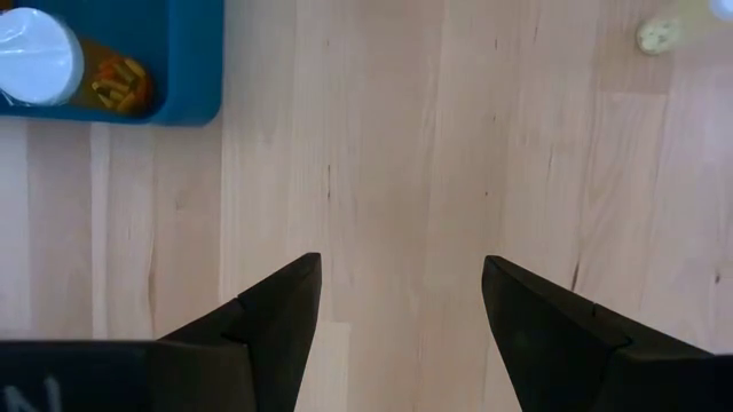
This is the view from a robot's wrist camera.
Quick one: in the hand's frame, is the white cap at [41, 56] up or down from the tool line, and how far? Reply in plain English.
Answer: For the arm to point straight at the white cap at [41, 56], its up/down shift in gripper coordinates is 0.065 m up.
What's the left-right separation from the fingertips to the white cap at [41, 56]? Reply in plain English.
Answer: Laterally, the white cap at [41, 56] lies away from the gripper tips by 0.172 m to the left.
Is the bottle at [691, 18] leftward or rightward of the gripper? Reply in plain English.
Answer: In the photo, the bottle at [691, 18] is found to the right of the gripper.
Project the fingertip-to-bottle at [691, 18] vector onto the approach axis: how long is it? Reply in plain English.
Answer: The along-axis distance from the fingertips to the bottle at [691, 18] works out to 0.115 m.
